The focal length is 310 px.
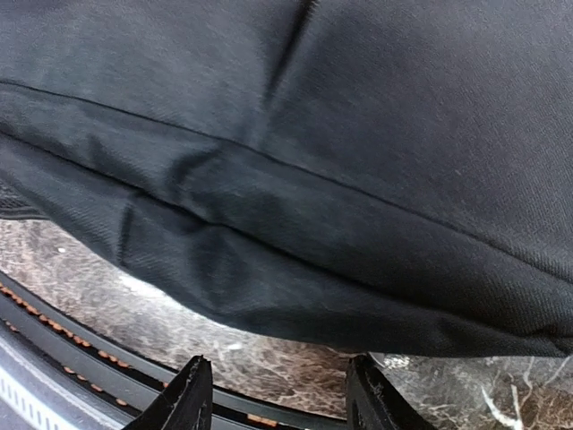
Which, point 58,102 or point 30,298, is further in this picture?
point 30,298

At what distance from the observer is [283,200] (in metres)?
0.055

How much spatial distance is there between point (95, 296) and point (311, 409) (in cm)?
14.3

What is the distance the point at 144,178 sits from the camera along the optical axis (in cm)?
6.1

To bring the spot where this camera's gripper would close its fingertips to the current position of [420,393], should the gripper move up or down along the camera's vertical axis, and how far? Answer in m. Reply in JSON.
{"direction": "down", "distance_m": 0.042}

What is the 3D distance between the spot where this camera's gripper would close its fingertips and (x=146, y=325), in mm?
99

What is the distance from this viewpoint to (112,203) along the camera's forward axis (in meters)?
0.062

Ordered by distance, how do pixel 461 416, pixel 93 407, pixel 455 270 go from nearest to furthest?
pixel 455 270
pixel 461 416
pixel 93 407

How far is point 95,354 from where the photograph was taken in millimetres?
163

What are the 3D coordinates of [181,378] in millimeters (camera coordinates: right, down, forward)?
(-28, 46, 76)

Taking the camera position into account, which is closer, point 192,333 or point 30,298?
point 192,333

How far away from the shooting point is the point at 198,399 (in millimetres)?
76

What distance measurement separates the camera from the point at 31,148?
65 mm

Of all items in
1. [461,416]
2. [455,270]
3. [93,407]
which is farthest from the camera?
[93,407]

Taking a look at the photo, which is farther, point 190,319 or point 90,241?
point 190,319

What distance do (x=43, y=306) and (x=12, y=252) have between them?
0.185ft

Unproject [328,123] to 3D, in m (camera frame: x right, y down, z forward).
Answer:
(0.009, -0.017, 0.054)

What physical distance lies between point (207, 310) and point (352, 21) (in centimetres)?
6.8

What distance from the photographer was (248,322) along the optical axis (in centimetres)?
6.2

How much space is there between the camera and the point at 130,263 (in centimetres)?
6.4

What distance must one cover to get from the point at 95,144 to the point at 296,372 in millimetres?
136

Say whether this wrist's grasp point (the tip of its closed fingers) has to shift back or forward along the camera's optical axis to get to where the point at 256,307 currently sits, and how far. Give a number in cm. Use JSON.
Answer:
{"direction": "back", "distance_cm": 3.4}

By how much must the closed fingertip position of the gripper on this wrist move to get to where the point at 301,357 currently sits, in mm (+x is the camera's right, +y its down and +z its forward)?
(11, 19, 49)

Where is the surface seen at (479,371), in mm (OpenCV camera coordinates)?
(109, 84, 126)

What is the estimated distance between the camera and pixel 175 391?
70 millimetres

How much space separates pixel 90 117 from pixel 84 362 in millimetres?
180

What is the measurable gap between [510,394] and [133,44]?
9.04 inches
